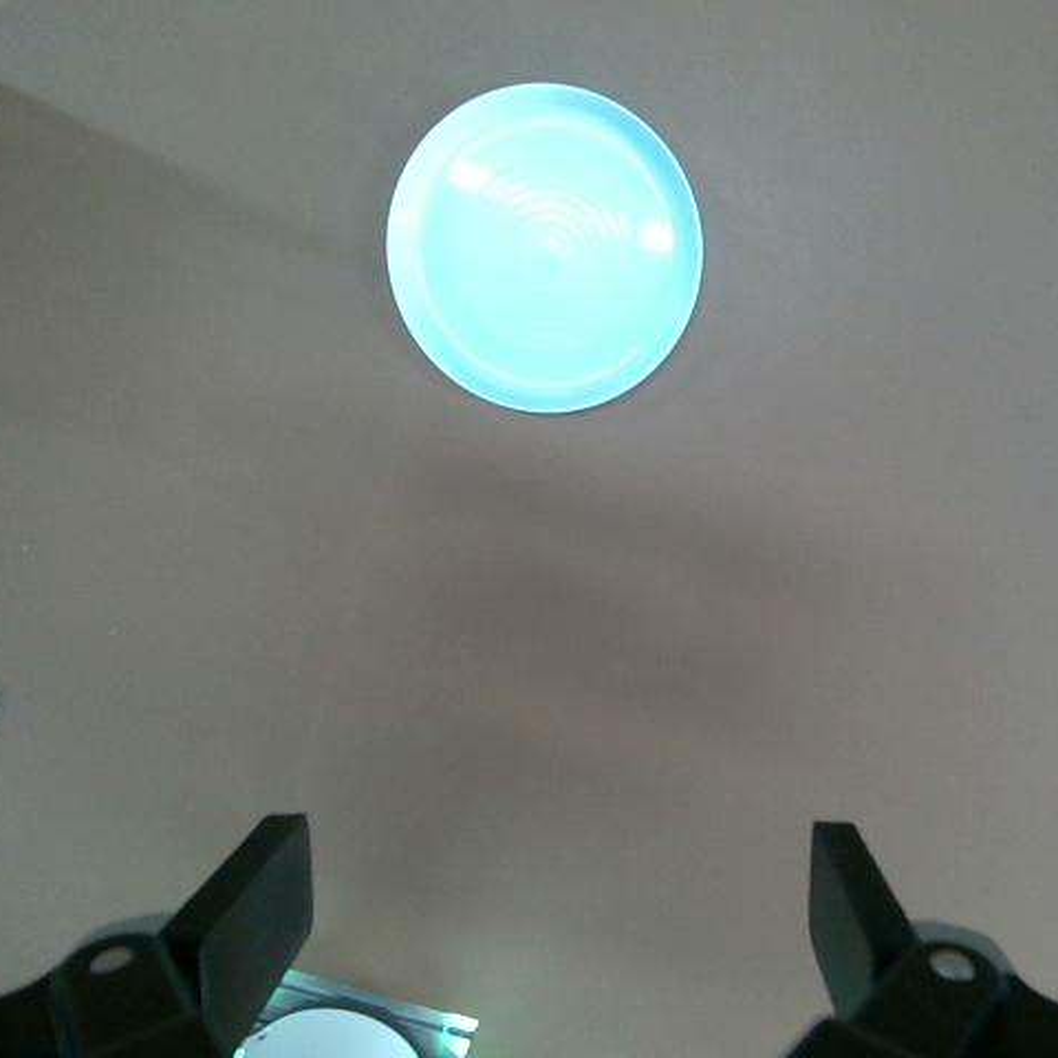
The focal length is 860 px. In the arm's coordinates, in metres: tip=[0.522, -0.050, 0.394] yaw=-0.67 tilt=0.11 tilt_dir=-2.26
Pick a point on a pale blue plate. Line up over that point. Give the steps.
Pale blue plate: pixel (543, 241)
Spot straight below the gripper: (602, 486)
Gap right in the image ≈ -0.032 m
Gap up in the image ≈ 0.150 m
Image right, in the arm's axes = (cos(yaw), sin(yaw)) = (cos(-0.67), sin(-0.67)) = (0.784, -0.621)
Image up, in the arm's axes = (-sin(yaw), cos(yaw)) = (0.621, 0.784)
Move = gap right × image right + gap up × image up = -0.032 × (0.784, -0.621) + 0.150 × (0.621, 0.784) = (0.068, 0.137) m
Target = tip + move = (0.522, -0.050) + (0.068, 0.137) = (0.590, 0.087) m
Length of the move = √(0.068² + 0.137²) = 0.153 m
Lined up before moving (within 0.02 m)? 0.153 ≥ 0.02, so no
